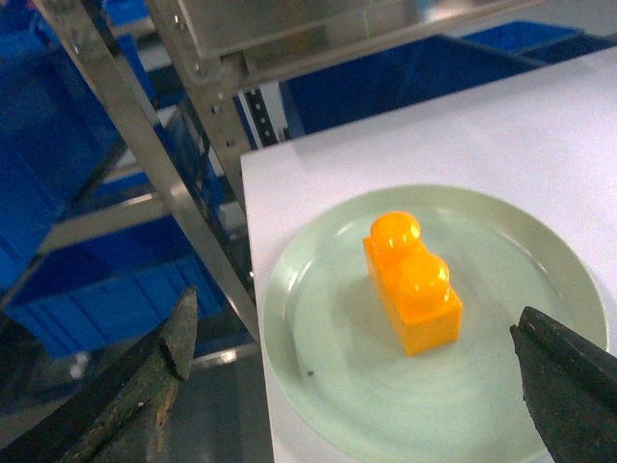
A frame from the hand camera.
### What distance separates the point at (512,177) from the camera (m)? Return JSON.
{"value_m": 0.304}

### I want to know how far the point at (418,334) is from the camera. I need it in m. Return JSON.
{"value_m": 0.200}

### Work out which of the point at (73,171) and the point at (255,18) is closer to the camera. Return JSON.
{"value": "point at (255,18)"}

### For the point at (585,156) and the point at (418,445), whose distance to the camera is larger? Return JSON.
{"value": "point at (585,156)"}

### The point at (187,312) — depth (m)? Return JSON.
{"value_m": 0.098}

### Can you measure the point at (255,18) to the point at (512,177) (m)? Return JSON.
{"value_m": 0.231}

